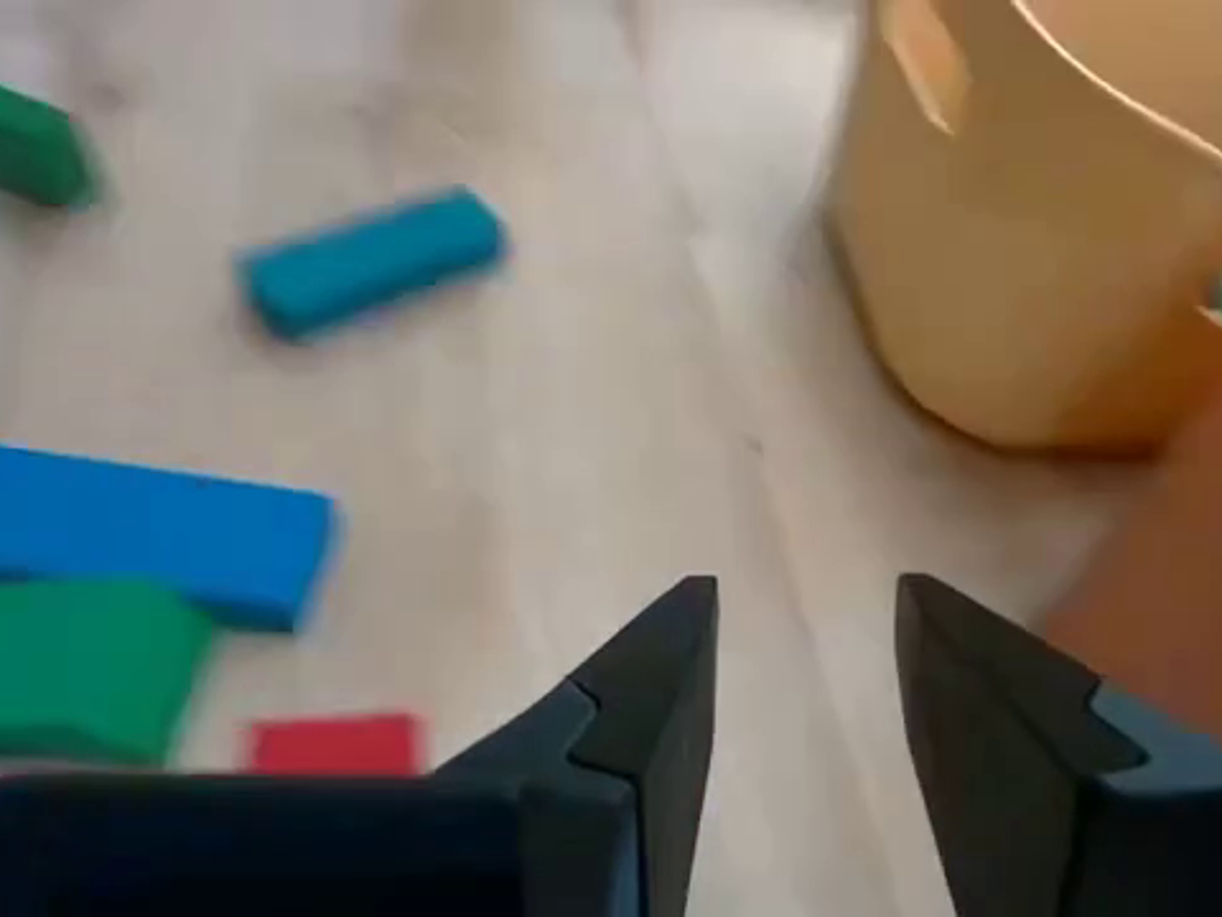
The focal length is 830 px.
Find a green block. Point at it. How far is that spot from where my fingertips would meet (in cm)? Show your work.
Where the fingertips would meet: pixel (806, 599), depth ≈ 10.9 cm
Green block: pixel (49, 663), depth ≈ 15.0 cm
Forward = object depth - fingertip depth = 15.0 - 10.9 = 4.1 cm
Right of the fingertips ≈ -13.5 cm
Down from the fingertips ≈ 1.9 cm
Distance = √(forward² + right² + down²) = √(4.1² + (-13.5)² + 1.9²) = 14.2 cm
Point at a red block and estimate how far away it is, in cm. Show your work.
Position in the image: (344, 747)
Edges: (253, 745), (418, 745)
Apparent span = 418 - 253 = 165 px
Real span ≈ 2.8 cm
Distance from the camera = focal length · real span / apparent span = 830 · 2.8 / 165 = 14.1 cm
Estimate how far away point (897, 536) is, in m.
0.24
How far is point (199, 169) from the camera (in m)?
0.25
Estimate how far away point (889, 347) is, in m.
0.27
